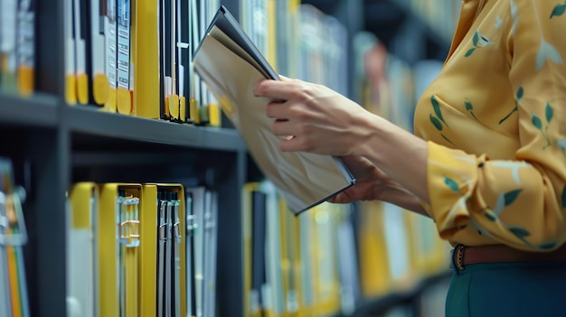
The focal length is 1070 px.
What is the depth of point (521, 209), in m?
1.259
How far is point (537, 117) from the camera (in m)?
1.266
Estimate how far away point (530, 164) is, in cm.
127.0
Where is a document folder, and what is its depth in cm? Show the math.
Location: (251, 120)
Edges: (208, 28), (318, 203)
Size in the image = √((318 − 208)² + (203 − 28)²) = 207 px
True size ≈ 29.0 cm
Depth = focal length × true size / size in the image = 1070 × 29.0 / 207 = 149.9 cm
